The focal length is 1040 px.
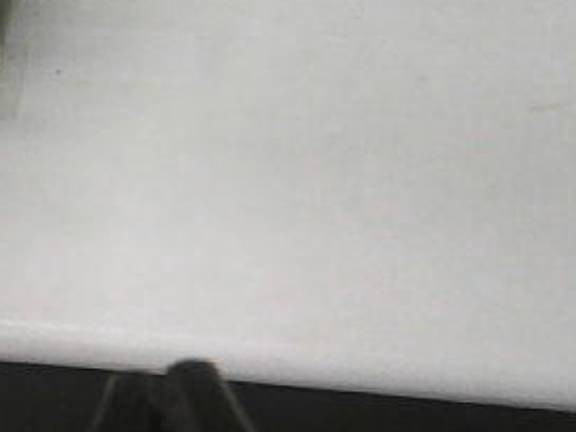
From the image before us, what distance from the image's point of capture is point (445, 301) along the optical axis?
1.340 feet

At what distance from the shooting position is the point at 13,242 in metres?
0.403

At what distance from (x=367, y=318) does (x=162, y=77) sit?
13.7cm

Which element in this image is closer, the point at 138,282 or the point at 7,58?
the point at 138,282

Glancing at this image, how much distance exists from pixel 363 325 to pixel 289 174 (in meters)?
0.070

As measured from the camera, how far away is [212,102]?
444 mm

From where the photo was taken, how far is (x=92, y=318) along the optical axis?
0.391 meters

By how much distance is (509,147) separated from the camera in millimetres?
445

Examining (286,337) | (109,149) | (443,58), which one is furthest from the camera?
(443,58)

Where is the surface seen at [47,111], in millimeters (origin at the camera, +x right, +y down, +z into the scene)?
(-102, -44, 434)

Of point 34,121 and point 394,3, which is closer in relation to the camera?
point 34,121

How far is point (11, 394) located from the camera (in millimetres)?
975

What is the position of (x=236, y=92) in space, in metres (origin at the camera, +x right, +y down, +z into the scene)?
(-0.022, -0.053, 0.448)

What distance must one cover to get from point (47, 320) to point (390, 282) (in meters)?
0.132

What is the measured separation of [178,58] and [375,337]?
0.150 metres

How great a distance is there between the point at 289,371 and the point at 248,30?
0.523 ft

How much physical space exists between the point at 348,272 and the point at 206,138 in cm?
8.2

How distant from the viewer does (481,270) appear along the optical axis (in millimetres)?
416

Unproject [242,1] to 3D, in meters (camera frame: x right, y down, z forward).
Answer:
(-0.020, -0.098, 0.473)

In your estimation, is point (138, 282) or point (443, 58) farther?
point (443, 58)

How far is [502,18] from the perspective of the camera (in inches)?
18.89

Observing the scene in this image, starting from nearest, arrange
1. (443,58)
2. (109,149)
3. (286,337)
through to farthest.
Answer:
1. (286,337)
2. (109,149)
3. (443,58)

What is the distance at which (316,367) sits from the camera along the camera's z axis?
392 mm
